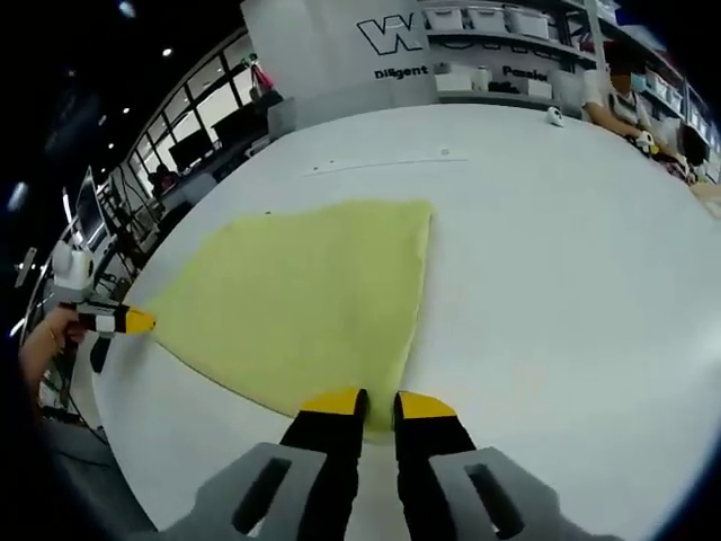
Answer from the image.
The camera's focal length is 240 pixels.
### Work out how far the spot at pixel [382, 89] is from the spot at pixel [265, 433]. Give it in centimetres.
~112.1 cm

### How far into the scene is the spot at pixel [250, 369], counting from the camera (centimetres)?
~15.2 cm

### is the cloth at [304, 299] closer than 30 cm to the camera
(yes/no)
Yes

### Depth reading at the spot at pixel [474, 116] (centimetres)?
~48.7 cm

